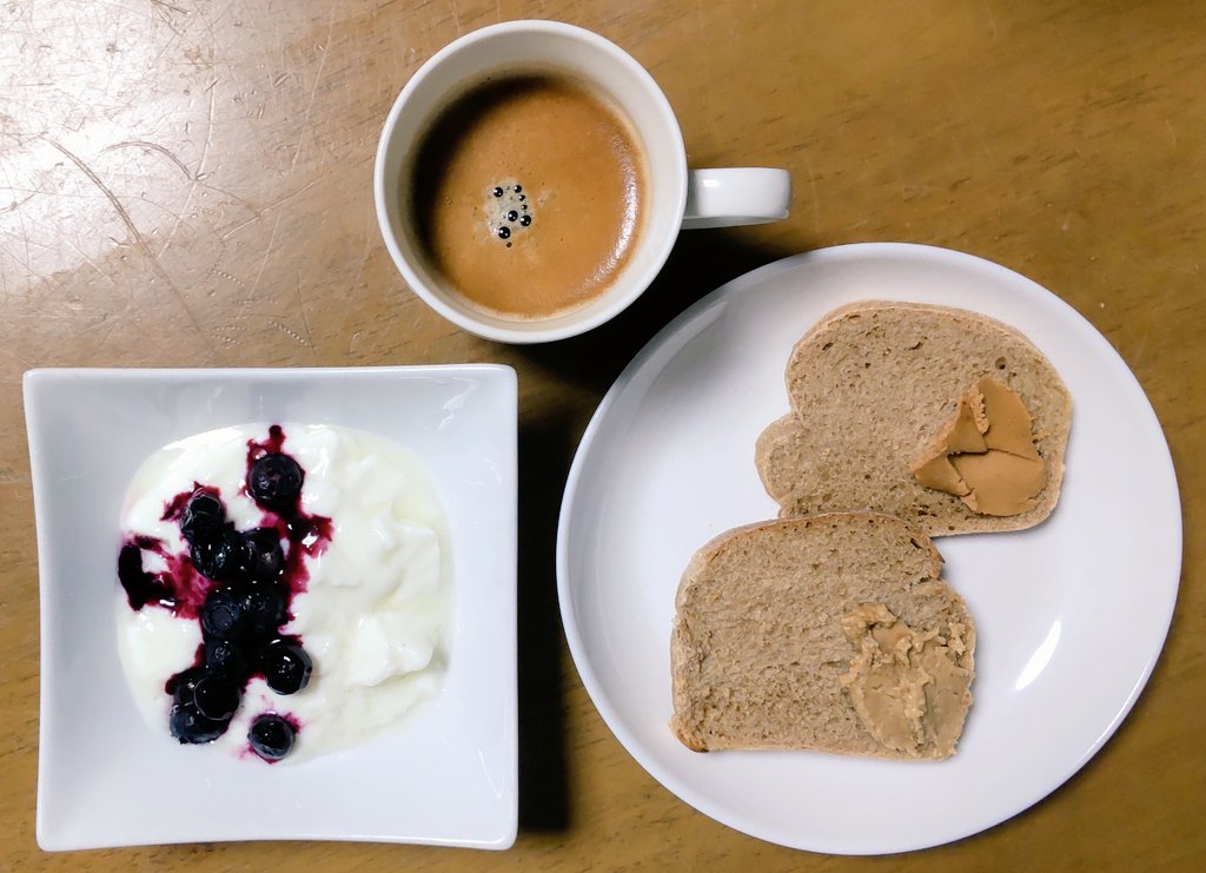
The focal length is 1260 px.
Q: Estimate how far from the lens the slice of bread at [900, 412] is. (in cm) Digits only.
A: 40.2
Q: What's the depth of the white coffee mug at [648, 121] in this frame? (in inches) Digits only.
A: 14.2
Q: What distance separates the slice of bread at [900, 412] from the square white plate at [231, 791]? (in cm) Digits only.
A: 24.0
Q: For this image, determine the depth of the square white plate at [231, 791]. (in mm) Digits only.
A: 390
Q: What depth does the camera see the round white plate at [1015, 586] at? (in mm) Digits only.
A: 411
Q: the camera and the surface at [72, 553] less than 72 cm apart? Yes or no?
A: yes
